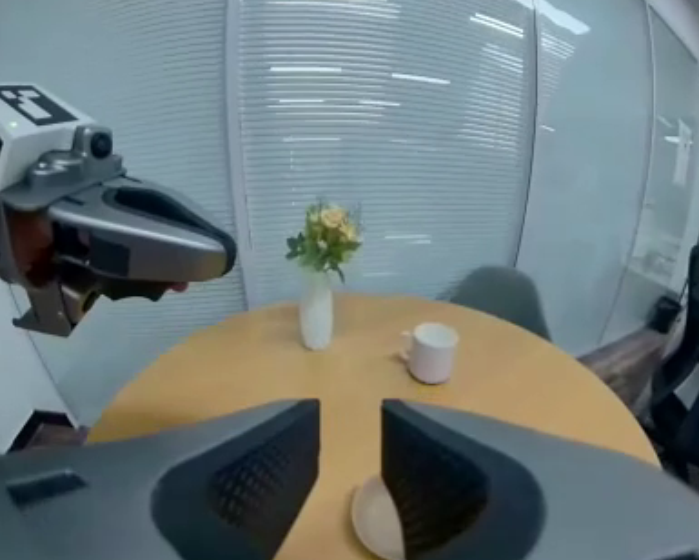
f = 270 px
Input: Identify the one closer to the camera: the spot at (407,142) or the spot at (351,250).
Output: the spot at (351,250)
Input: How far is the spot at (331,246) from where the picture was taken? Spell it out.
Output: forty-eight centimetres
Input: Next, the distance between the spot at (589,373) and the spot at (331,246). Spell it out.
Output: sixty-three centimetres
